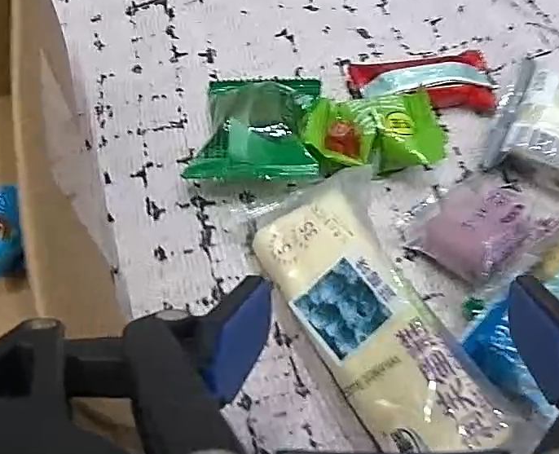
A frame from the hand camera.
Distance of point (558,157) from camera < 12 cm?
no

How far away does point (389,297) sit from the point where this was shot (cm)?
20.1 cm

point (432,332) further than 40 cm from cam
no

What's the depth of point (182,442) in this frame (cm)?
7.1 cm

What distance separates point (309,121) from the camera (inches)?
10.2 in

